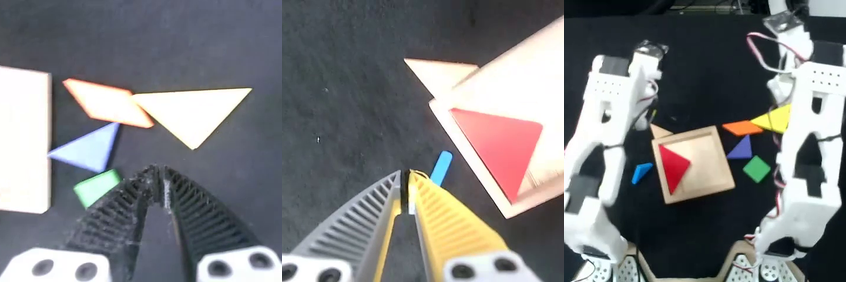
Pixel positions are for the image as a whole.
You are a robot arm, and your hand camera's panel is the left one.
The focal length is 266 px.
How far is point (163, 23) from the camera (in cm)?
21.4
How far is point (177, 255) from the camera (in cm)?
27.2
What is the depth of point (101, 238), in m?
0.085
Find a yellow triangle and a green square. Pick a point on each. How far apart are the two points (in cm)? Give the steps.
Yellow triangle: pixel (191, 112), depth ≈ 23.3 cm
Green square: pixel (96, 187), depth ≈ 23.7 cm
Gap in the image plane ≈ 10.7 cm
Depth gap = 23.7 − 23.3 = 0.4 cm
Distance = √(gap in the image plane² + depth gap²) = √(10.7² + 0.4²) = 10.7 cm
